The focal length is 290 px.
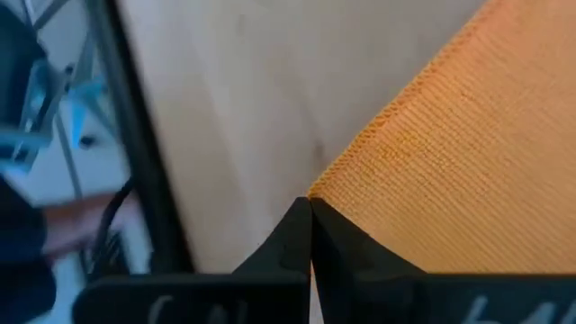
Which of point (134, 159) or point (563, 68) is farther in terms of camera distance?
point (134, 159)

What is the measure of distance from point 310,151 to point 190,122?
71 millimetres

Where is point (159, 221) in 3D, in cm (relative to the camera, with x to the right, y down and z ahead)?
(-7.4, 3.5, 16.8)

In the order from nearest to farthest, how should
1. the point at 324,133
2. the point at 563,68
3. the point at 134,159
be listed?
the point at 563,68 < the point at 324,133 < the point at 134,159

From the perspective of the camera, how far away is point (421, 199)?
0.340 feet

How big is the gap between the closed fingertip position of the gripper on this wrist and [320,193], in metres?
0.012

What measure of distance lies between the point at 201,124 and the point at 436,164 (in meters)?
0.112

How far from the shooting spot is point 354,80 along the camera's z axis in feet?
0.373

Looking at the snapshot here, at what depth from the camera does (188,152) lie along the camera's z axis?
0.158 metres

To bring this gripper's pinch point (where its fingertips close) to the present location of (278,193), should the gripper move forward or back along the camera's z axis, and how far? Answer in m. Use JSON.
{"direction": "forward", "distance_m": 0.025}

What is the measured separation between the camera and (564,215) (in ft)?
0.289

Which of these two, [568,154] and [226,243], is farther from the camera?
[226,243]

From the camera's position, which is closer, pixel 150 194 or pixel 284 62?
pixel 284 62

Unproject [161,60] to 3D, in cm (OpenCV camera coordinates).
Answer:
(-7.0, -5.7, 16.1)

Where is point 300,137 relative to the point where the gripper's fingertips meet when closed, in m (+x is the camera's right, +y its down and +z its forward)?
(-0.005, -0.029, 0.017)

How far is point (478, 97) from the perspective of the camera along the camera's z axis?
9.4 centimetres

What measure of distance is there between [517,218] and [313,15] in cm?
10.4

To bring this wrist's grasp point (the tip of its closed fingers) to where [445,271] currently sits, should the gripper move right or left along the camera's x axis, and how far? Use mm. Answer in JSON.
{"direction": "right", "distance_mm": 46}

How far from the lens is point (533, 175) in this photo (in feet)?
0.295

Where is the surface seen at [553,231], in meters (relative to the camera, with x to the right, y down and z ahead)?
(0.083, 0.022, 0.089)

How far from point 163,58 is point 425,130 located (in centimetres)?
13.9

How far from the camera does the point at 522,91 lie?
0.089 m

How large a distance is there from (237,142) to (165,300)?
4.42 inches

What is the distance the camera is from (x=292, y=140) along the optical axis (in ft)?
0.421

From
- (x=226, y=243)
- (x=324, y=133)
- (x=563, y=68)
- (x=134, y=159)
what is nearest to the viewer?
(x=563, y=68)

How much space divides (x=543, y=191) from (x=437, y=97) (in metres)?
0.043

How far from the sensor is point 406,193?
0.106 m
